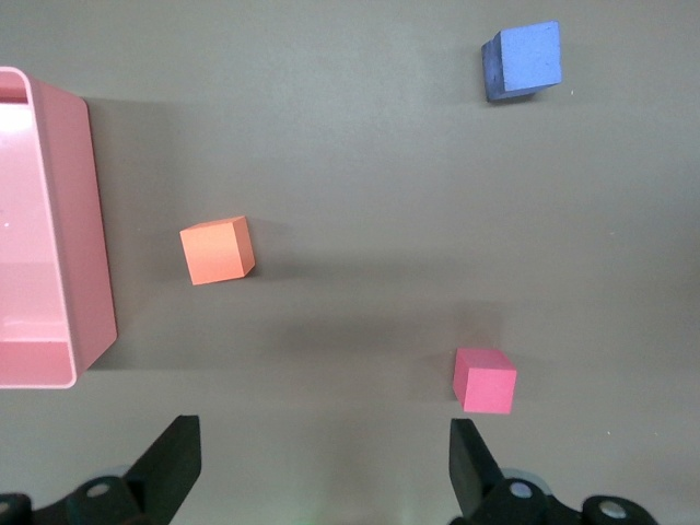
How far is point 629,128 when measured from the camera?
49.7cm

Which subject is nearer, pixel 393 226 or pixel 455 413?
pixel 393 226

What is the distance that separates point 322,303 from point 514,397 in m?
0.29

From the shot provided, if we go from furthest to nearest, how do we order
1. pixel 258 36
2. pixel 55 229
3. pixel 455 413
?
pixel 455 413 → pixel 258 36 → pixel 55 229

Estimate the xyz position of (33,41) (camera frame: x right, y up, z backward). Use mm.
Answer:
(-354, 250, -466)

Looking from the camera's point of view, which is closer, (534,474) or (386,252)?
(386,252)

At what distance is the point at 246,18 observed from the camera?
0.46 meters

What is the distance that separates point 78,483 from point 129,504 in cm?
65.7

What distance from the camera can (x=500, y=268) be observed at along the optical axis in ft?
1.75

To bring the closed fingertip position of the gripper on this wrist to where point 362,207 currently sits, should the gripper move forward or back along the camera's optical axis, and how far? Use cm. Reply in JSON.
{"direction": "forward", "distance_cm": 34.9}

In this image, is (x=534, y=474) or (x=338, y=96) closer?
(x=338, y=96)

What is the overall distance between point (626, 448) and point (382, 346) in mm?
388

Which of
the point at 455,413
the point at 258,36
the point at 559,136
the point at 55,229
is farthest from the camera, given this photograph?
the point at 455,413

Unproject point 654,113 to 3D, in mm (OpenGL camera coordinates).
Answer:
(354, 181, -493)

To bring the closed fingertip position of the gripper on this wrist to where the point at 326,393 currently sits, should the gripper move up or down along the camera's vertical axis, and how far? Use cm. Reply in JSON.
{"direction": "down", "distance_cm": 10.8}

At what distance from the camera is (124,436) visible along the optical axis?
58.3 cm

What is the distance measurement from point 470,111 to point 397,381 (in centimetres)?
35.2

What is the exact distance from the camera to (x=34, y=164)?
493 mm

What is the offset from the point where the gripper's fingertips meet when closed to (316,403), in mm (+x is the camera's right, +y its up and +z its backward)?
(-40, -122, -411)

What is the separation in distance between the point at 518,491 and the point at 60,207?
18.82 inches

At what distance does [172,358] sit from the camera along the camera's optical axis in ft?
1.82

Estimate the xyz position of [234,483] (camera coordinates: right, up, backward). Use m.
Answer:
(-0.170, -0.311, -0.603)

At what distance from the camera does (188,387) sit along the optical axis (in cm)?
56.7

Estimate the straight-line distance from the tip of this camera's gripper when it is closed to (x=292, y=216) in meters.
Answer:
0.38

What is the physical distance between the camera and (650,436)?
597 mm

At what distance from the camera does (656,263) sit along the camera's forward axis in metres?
0.54

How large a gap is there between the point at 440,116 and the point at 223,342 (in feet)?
1.28
